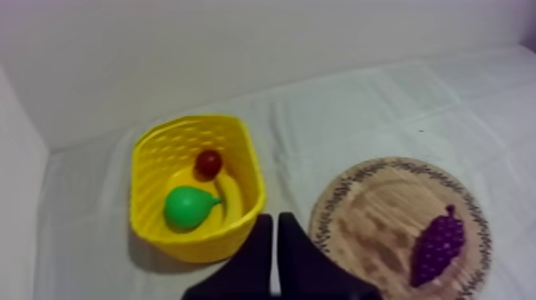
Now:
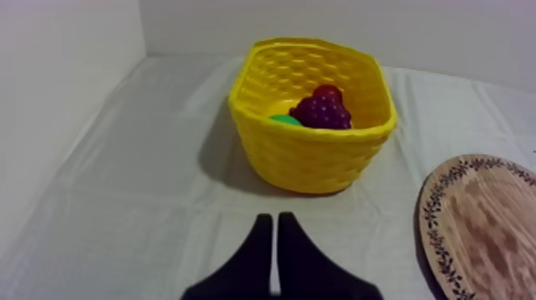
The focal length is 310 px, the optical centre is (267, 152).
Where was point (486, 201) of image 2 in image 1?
[374, 208]
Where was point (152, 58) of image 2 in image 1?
[56, 155]
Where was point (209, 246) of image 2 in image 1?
out of view
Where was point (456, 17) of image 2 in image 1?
[315, 24]
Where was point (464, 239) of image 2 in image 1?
[357, 254]
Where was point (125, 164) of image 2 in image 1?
[79, 277]
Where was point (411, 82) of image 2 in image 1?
[286, 103]
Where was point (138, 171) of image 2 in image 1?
[91, 280]
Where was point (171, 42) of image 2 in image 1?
[65, 136]
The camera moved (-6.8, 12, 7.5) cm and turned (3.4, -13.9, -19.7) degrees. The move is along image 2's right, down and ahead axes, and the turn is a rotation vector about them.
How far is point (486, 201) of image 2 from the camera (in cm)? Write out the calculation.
Match in image 1: (374, 208)
Lens distortion: too large to triangulate
Estimated depth ≈ 33.3 cm
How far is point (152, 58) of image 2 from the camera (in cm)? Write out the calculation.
Match in image 1: (56, 155)
Lens distortion: too large to triangulate
Estimated depth ≈ 67.3 cm
